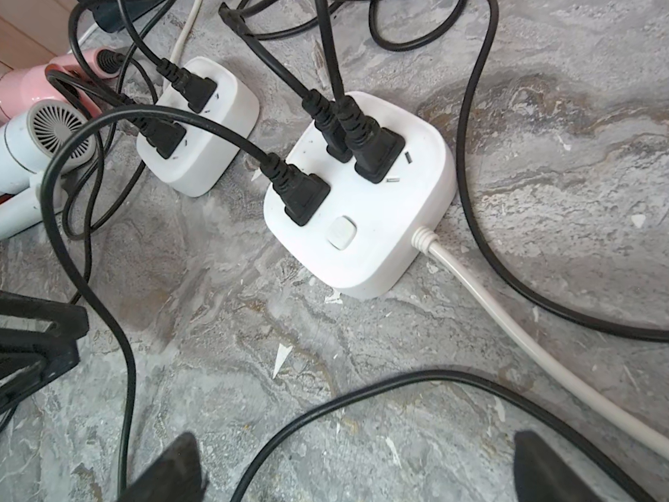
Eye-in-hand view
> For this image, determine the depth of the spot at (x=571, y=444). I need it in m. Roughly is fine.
roughly 0.16 meters
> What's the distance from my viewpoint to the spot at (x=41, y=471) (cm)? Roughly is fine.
roughly 34 centimeters
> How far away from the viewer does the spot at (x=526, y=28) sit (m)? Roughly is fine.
roughly 0.22 meters
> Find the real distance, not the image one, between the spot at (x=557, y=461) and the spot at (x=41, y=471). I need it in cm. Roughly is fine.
roughly 39 centimeters
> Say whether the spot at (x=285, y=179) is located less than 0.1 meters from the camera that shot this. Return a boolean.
false
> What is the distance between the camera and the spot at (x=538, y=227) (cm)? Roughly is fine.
roughly 19 centimeters
